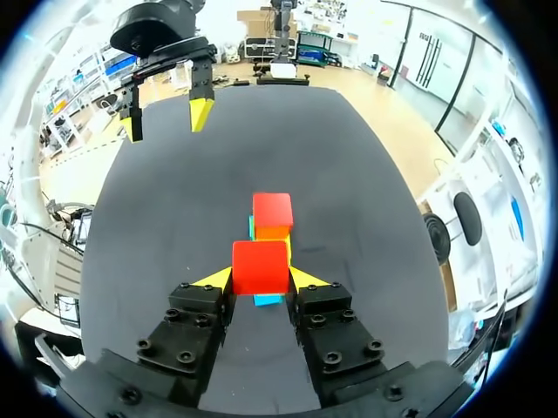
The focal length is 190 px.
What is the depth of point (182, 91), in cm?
214.4
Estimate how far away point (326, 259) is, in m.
0.239
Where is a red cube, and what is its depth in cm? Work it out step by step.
Position in the image: (260, 265)
Endpoints: (232, 268), (288, 268)
Apparent size = 288 - 232 = 56 px
Actual size ≈ 3.0 cm
Distance = focal length · actual size / apparent size = 190 · 3.0 / 56 = 10.2 cm
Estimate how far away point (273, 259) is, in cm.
9.5
